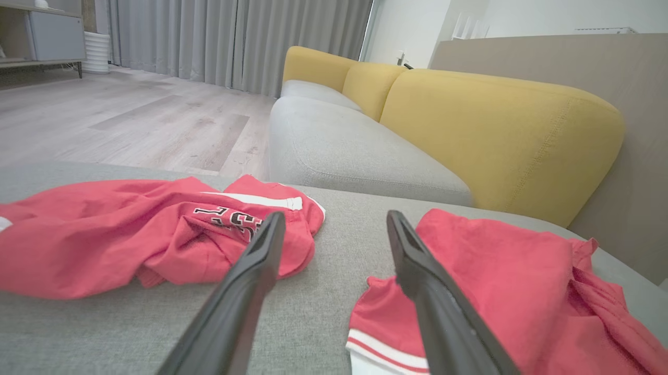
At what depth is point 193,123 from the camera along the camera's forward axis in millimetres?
1697

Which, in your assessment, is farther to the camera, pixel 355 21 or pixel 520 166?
pixel 355 21

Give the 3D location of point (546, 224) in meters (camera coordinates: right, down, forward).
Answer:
(0.490, 0.058, 0.568)

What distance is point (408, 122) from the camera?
50.98 inches

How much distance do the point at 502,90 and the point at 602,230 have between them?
1.700 ft

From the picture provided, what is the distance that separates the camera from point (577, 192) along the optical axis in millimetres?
700

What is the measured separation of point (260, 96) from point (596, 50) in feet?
10.217

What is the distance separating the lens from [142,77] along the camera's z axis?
8.523 feet

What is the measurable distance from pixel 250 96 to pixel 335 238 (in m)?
3.255

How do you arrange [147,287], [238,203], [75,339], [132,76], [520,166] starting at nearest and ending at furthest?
[75,339]
[147,287]
[238,203]
[520,166]
[132,76]

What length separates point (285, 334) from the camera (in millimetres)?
180

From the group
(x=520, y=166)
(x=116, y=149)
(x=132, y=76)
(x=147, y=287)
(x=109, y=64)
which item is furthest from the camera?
(x=109, y=64)

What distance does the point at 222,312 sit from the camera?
0.205 feet

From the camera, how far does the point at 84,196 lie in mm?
221

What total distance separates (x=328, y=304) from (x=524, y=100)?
83.3 cm

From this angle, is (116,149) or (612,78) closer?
(612,78)

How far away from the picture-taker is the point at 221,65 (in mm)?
3121

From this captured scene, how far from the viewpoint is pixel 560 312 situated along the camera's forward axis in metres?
0.256

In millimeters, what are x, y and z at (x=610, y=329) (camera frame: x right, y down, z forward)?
(284, 134, 241)

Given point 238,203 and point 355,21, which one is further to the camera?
point 355,21

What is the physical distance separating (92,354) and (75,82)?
280.5 cm

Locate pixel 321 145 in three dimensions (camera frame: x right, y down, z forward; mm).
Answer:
(-33, -153, 716)

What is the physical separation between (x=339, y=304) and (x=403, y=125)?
4.176 ft
